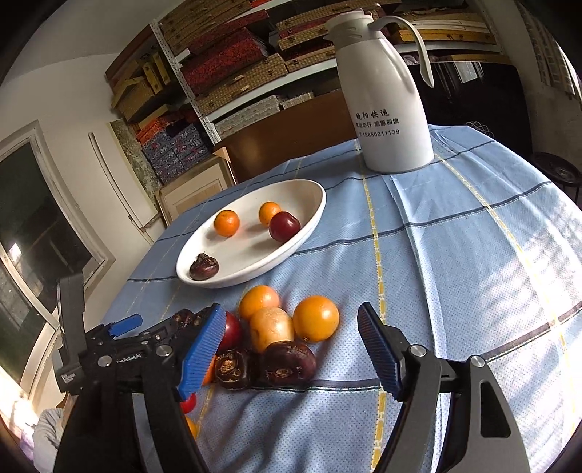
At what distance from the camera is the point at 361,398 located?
124 millimetres

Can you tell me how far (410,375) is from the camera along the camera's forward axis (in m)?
0.064

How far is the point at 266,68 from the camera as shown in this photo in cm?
85.7

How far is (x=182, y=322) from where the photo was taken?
230 millimetres

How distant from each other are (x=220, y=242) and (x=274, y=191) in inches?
5.52

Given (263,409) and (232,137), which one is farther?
(232,137)

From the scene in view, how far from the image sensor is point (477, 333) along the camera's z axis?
0.374 ft

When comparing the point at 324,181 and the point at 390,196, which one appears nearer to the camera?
the point at 390,196

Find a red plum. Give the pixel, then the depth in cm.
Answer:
(284, 226), 27.2 cm

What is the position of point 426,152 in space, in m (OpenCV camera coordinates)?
(0.228, -0.163, 0.309)

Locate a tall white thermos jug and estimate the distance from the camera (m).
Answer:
(389,105), 0.269 m

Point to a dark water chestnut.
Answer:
[203, 268]

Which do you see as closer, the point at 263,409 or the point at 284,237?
the point at 263,409

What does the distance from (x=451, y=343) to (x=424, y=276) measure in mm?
69

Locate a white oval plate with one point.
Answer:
[232,269]

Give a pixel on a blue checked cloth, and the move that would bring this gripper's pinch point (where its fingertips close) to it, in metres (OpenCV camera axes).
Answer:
(454,254), offset (0.154, -0.030, 0.045)

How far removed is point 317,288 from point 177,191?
1.397 metres

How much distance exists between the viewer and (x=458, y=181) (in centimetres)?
24.8

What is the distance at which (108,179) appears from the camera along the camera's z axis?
3.413 ft

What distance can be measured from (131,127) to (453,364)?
1937 mm

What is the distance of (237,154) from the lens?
116.5cm

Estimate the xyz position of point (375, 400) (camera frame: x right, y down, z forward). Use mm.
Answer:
(56, 103, 118)
